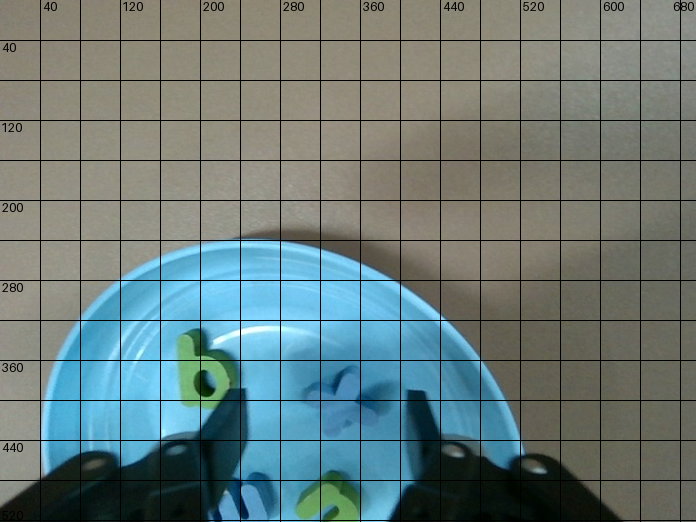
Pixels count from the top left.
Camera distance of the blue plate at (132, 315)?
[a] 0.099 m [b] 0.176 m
[b]
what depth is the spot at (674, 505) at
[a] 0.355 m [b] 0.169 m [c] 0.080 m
[b]
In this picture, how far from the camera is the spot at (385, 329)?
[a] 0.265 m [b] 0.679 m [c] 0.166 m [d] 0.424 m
[c]
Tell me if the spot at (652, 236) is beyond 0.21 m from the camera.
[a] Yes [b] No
[b]
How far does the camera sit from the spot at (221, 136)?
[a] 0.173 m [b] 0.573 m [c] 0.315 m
[a]
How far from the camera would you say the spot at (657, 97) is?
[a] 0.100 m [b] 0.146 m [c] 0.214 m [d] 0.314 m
[b]
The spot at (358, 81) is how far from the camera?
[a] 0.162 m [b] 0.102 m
[a]
